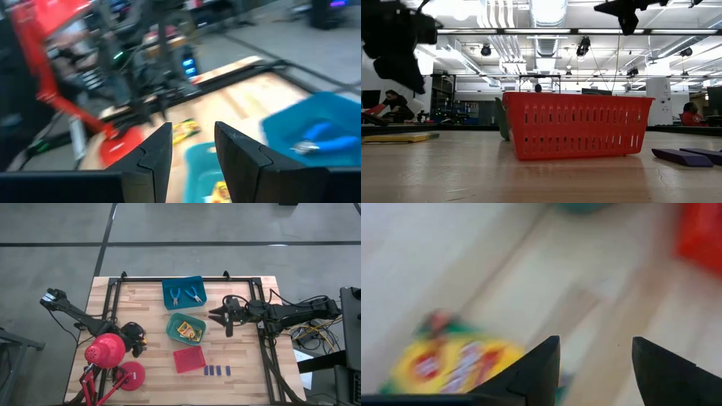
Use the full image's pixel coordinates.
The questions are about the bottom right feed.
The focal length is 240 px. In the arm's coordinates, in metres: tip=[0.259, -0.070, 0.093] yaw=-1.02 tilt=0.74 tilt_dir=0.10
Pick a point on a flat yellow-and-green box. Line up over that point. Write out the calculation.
Flat yellow-and-green box: pixel (448, 366)
Spot straight below the gripper: (545, 358)
Error right in the image ~ -0.069 m
Error up in the image ~ -0.007 m
Image right, in the arm's axes = (cos(yaw), sin(yaw)) = (cos(-1.02), sin(-1.02)) = (0.523, -0.852)
Image up, in the arm's axes = (-sin(yaw), cos(yaw)) = (0.852, 0.523)
Move = error right * image right + error up * image up = -0.069 * (0.523, -0.852) + (-0.007) * (0.852, 0.523) = (-0.042, 0.055) m
Target = tip + move = (0.259, -0.070) + (-0.042, 0.055) = (0.217, -0.015) m
Distance to move = sqrt((-0.042)**2 + 0.055**2) = 0.069 m
Already lined up (within 0.02 m)? 0.069 >= 0.02, so no
